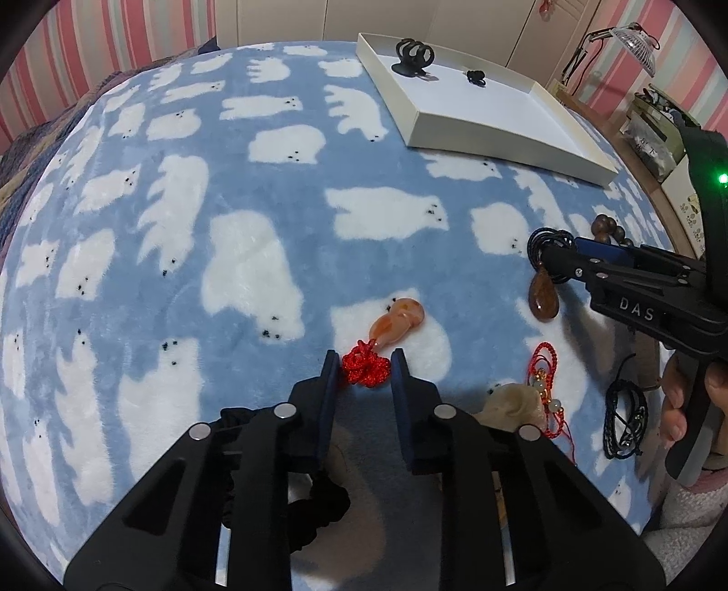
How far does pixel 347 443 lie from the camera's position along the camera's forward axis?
113mm

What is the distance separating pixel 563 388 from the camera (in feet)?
0.46

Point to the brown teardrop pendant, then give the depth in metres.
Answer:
(542, 298), 0.157 metres

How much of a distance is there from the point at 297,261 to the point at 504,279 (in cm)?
12.8

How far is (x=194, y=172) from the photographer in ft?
0.52

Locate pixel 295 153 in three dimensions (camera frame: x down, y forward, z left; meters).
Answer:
(-0.097, 0.179, 0.049)

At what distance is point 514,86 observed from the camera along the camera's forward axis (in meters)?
0.34

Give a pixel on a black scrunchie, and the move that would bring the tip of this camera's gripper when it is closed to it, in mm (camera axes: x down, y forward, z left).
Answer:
(314, 495), offset (51, -38, 20)

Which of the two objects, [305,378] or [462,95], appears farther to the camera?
[462,95]

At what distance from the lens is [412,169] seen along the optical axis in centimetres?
19.1

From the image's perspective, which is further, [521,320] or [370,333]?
[521,320]

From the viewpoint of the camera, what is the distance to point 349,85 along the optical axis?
0.24m

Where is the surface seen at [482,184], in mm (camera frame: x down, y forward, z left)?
(-85, 201, -96)

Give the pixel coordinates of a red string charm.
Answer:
[546, 387]

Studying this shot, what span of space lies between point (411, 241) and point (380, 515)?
0.15 meters

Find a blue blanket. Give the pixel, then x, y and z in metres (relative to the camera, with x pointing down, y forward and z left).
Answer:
[282,191], at (-0.062, 0.163, 0.051)

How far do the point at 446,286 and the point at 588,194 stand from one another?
0.913 feet

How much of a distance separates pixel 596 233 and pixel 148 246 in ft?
1.24

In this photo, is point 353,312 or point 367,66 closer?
point 353,312

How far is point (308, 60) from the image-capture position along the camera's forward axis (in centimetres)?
25.8

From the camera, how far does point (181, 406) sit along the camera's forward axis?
104 mm

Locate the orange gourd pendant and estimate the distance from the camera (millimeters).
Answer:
(397, 322), 134 millimeters

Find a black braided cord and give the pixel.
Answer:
(626, 420)
